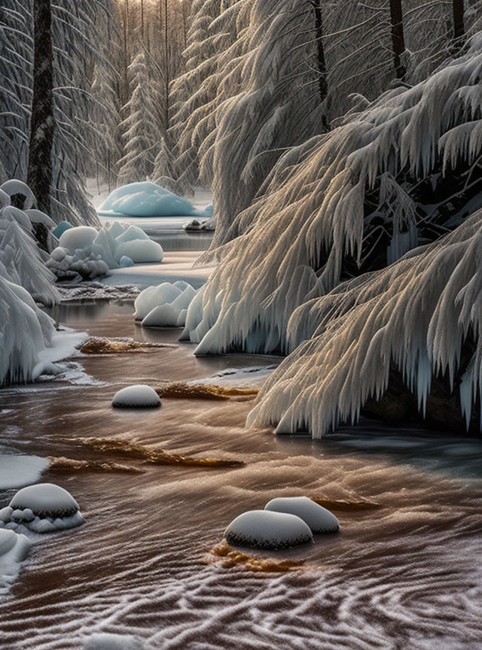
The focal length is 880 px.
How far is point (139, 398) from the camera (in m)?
6.281
